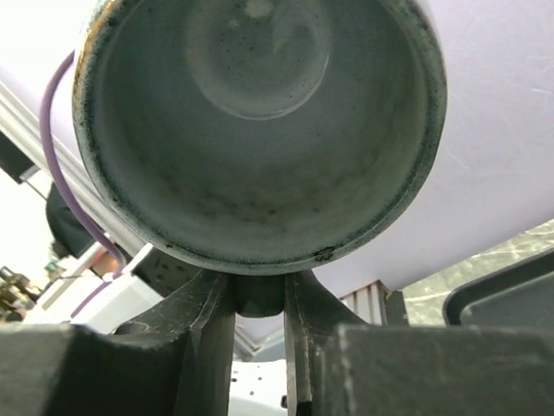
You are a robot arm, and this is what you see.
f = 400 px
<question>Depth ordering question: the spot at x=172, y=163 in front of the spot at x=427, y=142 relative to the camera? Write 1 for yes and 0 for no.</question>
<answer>0</answer>
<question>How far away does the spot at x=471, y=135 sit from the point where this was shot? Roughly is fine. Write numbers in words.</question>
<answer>Five hundred seventy-eight millimetres.</answer>
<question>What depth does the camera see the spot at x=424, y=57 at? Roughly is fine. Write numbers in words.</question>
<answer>Seventy-nine millimetres.</answer>
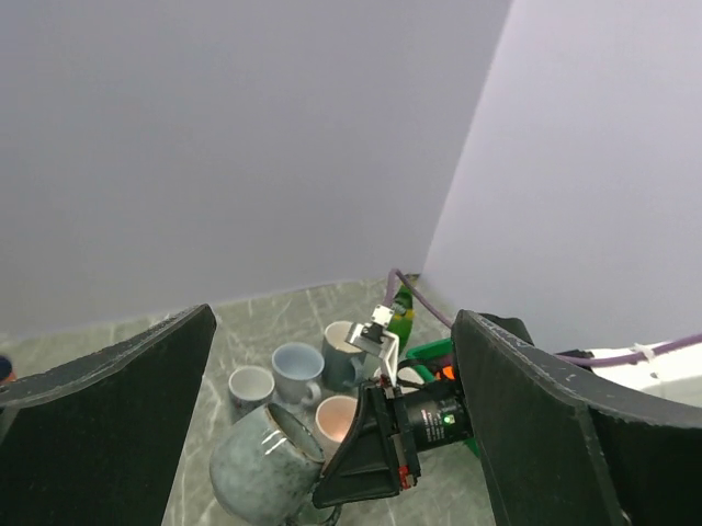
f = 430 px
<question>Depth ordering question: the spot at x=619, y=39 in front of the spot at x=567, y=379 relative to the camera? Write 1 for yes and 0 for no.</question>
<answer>0</answer>
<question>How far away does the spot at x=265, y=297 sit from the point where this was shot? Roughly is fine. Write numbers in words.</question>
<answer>One thousand seven millimetres.</answer>
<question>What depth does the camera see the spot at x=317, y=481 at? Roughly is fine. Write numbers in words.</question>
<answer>Four hundred one millimetres.</answer>
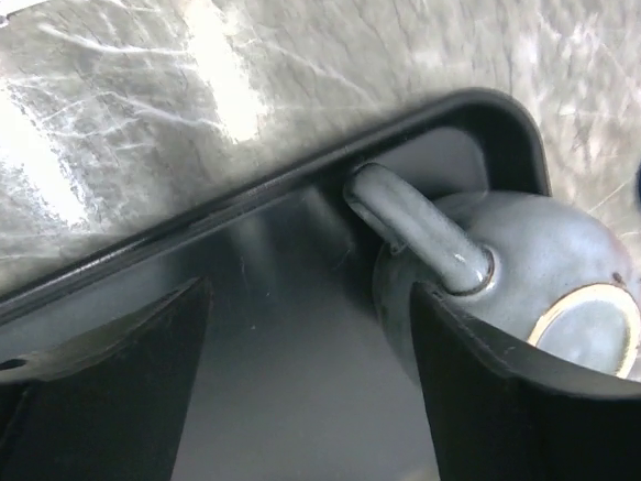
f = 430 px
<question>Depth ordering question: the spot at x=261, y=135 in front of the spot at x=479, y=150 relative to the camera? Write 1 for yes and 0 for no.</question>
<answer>1</answer>
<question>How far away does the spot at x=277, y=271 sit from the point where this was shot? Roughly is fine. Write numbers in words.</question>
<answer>One hundred ninety-seven millimetres.</answer>
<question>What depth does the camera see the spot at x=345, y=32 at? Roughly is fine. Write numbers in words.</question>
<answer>One hundred seventy-eight millimetres.</answer>
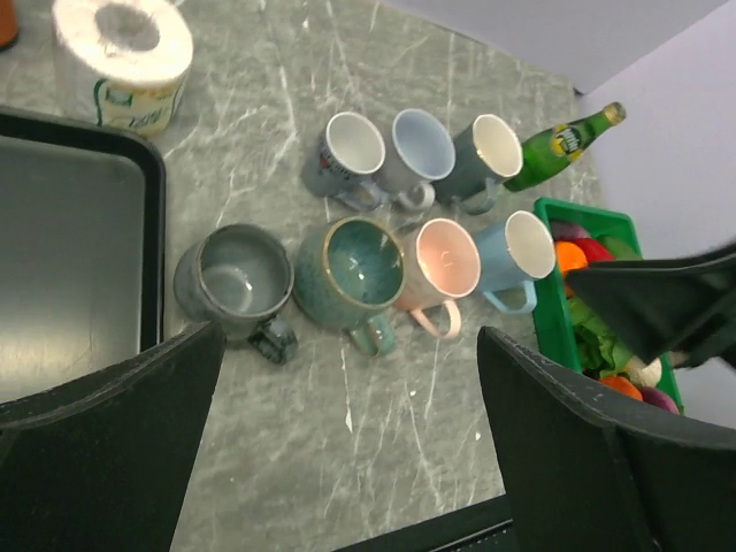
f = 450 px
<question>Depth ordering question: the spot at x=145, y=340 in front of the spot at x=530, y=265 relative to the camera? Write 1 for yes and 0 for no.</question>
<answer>1</answer>
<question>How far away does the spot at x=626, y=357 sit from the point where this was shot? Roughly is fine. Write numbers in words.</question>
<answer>Five hundred ninety-two millimetres.</answer>
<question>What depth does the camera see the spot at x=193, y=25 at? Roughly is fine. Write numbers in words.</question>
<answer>Four hundred ninety-eight millimetres.</answer>
